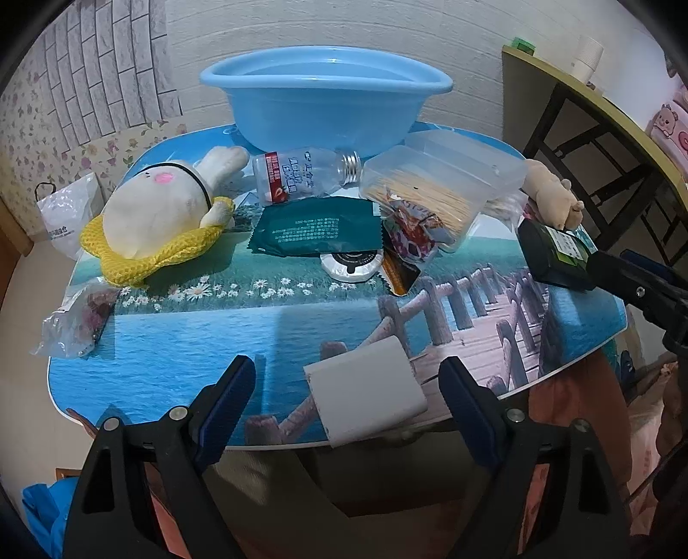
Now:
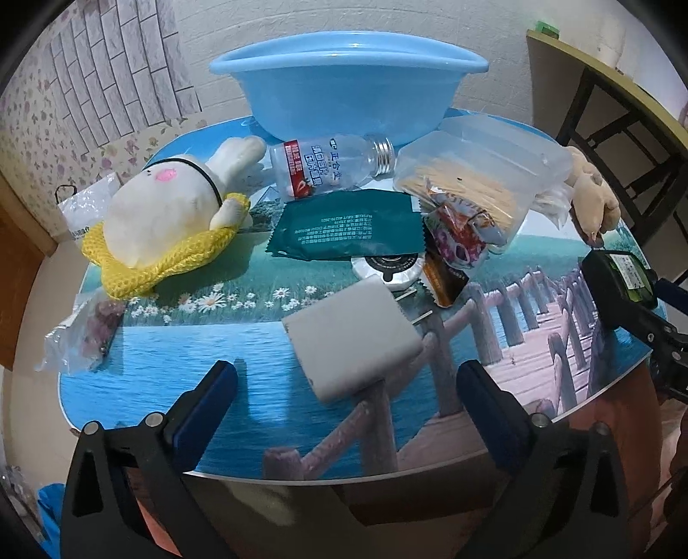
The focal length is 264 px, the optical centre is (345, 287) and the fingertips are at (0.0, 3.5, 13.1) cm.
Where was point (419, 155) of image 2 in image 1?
[383, 167]
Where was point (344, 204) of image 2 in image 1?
[315, 209]
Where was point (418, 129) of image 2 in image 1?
[384, 143]
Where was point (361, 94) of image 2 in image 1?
[333, 112]
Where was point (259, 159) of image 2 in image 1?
[242, 167]
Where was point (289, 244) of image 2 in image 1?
[267, 242]
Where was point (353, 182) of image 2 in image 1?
[323, 190]
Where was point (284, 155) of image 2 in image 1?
[265, 165]
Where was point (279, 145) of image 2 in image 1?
[261, 156]
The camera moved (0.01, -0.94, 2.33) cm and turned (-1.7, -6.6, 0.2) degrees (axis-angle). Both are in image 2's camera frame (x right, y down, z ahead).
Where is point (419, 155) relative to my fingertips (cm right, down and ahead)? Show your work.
Match in image 1: (383, 167)
Lens distortion: too large to triangulate
Depth by eye ≈ 14.6 cm
Right of the camera ≈ 4.6 cm
Down from the camera ≈ -8.2 cm
Offset = (right, down, depth) − fingertips = (4.6, -8.2, 14.6) − (0.0, 3.5, 13.1) = (4.6, -11.7, 1.5) cm
Between the fingers? no
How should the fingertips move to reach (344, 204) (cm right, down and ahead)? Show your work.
Match in image 1: (315, 209)
Lens distortion: small
Without the rotation = (315, 209) rotated by (1.7, 6.6, -0.2) degrees = (345, 201)
Parallax in y = 201 − 204 = -3 px, too small to triangulate
Depth by eye ≈ 14.4 cm
Right of the camera ≈ -0.1 cm
Down from the camera ≈ -4.7 cm
Offset = (right, down, depth) − fingertips = (-0.1, -4.7, 14.4) − (0.0, 3.5, 13.1) = (-0.1, -8.2, 1.3) cm
Between the fingers? no
